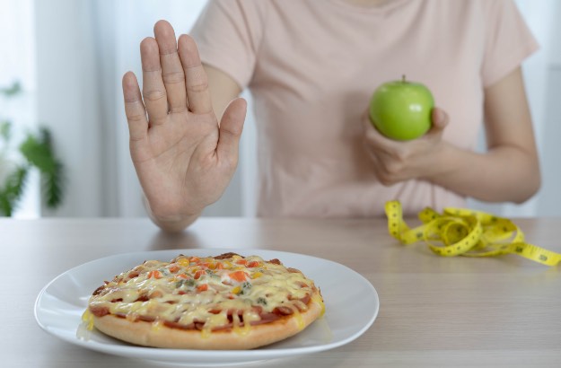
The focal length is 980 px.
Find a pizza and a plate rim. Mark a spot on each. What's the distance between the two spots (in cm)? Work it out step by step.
Pizza: pixel (205, 303), depth ~ 74.7 cm
Plate rim: pixel (203, 353), depth ~ 67.8 cm
Offset in the image plane ~ 2.6 cm
Depth offset = 74.7 - 67.8 = 6.9 cm
Straight-line distance = sqrt(offset in the image plane**2 + depth offset**2) = sqrt(2.6**2 + 6.9**2) = 7.4 cm
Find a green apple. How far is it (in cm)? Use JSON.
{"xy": [401, 109], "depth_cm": 120.5}
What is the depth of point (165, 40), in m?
0.919
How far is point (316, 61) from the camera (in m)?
1.330
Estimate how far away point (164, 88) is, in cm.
93.0
